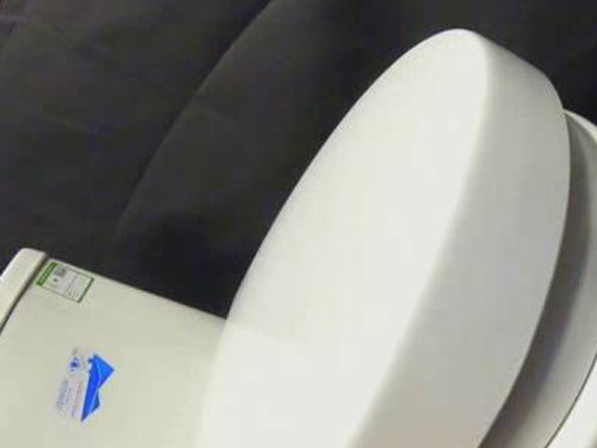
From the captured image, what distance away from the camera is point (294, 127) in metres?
0.71

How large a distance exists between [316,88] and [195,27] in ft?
0.67

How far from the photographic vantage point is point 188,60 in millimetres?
655

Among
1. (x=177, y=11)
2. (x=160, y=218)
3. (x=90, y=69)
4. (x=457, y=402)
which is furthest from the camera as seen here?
(x=160, y=218)

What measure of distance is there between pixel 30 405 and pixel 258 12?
1.914 feet

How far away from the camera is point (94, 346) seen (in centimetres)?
50.2

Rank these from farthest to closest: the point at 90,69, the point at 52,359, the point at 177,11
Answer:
the point at 90,69, the point at 177,11, the point at 52,359

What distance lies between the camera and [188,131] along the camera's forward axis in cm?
72.7

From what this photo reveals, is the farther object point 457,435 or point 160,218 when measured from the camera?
point 160,218

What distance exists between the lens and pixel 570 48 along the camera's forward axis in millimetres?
566

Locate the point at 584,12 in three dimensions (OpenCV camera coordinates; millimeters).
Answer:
(341, -361, 528)

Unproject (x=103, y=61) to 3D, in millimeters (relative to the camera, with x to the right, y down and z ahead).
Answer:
(-307, -294, 658)

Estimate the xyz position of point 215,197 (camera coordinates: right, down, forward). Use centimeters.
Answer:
(-13.8, -5.4, 79.8)

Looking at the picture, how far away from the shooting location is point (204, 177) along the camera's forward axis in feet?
2.54

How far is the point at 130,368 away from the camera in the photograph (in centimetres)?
49.9

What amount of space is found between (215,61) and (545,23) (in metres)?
0.44

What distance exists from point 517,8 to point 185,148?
1.697 ft

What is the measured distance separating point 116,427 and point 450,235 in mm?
457

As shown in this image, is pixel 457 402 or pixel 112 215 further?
pixel 112 215

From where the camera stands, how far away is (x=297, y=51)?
0.64m

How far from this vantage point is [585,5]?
520 mm

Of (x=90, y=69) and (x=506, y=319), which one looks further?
(x=90, y=69)

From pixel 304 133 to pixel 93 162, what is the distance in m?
0.36
